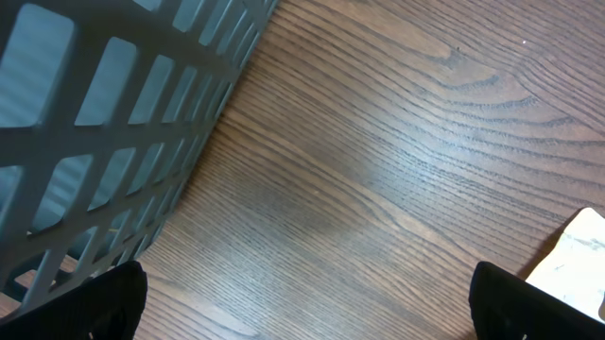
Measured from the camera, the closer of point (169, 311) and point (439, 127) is point (439, 127).
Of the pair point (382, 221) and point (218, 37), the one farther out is point (382, 221).
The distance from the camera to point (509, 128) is 23.1 cm.
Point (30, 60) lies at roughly 25.3 cm from the camera.
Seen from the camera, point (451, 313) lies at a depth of 25.3 cm.
